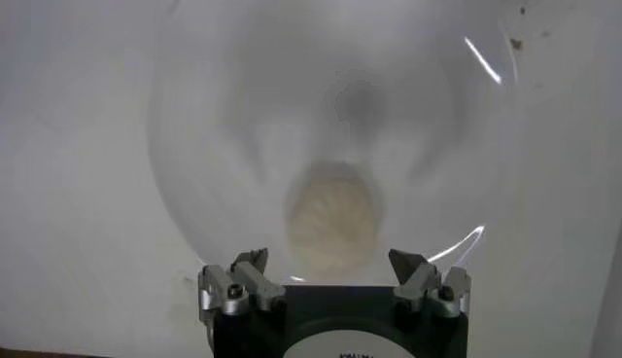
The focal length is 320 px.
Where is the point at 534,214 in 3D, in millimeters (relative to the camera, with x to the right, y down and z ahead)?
(209, 30, 305)

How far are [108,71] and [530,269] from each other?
424 millimetres

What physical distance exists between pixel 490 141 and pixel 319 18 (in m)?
0.183

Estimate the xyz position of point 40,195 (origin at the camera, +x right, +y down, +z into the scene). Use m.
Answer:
(-0.235, 0.010, 0.274)

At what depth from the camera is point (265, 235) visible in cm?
28.8

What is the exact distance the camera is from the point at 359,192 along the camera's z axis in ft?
0.949

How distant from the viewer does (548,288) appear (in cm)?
31.6

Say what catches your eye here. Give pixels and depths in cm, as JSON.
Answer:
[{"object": "wide white plate", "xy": [214, 117], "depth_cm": 26.9}]

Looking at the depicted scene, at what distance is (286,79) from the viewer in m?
0.273

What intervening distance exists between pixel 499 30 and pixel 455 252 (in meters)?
0.200

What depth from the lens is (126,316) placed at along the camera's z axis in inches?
11.43

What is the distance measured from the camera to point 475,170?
29.1 cm

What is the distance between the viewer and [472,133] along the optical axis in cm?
28.7

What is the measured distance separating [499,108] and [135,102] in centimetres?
31.3

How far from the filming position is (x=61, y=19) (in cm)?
25.9
